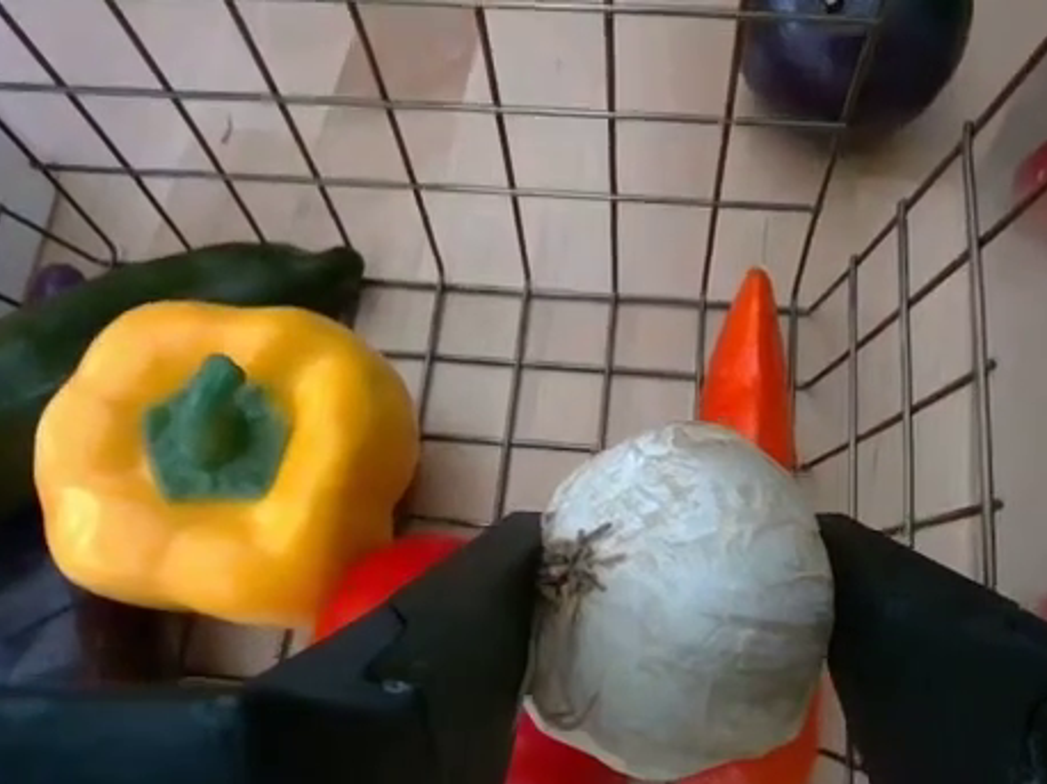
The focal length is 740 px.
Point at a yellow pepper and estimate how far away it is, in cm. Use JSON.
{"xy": [222, 460], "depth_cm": 15.4}
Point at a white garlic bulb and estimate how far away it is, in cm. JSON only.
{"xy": [677, 600], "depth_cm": 8.6}
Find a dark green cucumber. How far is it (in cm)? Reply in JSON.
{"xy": [14, 378], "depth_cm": 17.1}
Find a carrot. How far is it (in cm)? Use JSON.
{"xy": [746, 378], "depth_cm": 19.3}
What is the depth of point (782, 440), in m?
0.19
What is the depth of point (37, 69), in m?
0.29
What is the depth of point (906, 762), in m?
0.08
